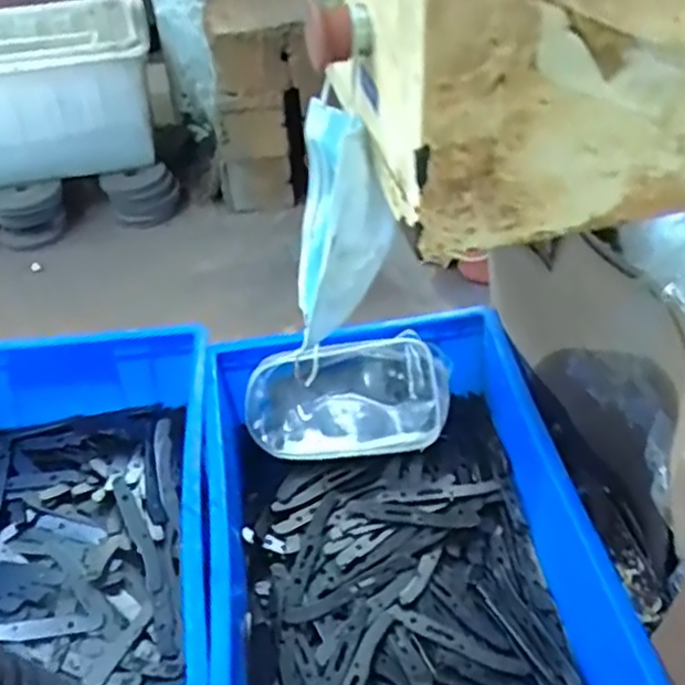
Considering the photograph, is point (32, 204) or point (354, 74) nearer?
point (354, 74)

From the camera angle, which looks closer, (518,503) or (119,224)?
(518,503)

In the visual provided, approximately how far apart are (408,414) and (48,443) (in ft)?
1.251

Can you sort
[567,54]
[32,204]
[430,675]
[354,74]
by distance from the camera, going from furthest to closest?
[32,204] → [430,675] → [354,74] → [567,54]

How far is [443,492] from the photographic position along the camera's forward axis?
707 mm

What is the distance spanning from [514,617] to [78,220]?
70.72 inches

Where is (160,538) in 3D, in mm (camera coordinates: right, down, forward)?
(-171, 185, 691)

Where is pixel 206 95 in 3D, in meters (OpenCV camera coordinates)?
(-0.430, -0.778, 2.316)

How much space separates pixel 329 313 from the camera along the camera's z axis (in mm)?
489

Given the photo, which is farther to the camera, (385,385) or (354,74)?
(385,385)

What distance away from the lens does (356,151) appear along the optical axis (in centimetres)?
44.0

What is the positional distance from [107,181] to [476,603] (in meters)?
1.911

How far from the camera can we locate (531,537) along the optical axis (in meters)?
0.672

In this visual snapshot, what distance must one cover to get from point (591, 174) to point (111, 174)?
2.024 meters

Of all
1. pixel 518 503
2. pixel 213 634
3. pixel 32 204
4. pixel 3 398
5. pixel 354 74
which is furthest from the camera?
pixel 32 204

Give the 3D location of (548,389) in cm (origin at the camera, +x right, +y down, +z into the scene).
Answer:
(18.5, 4.2, 65.9)

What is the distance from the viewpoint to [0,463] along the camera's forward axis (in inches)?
29.91

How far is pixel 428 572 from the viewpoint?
2.145 ft

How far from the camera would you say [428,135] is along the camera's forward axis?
34.4 cm

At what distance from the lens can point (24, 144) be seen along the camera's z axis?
1961mm

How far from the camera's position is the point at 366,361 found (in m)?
0.724

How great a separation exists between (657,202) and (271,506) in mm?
445

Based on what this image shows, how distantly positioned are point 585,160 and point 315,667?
44.0 cm
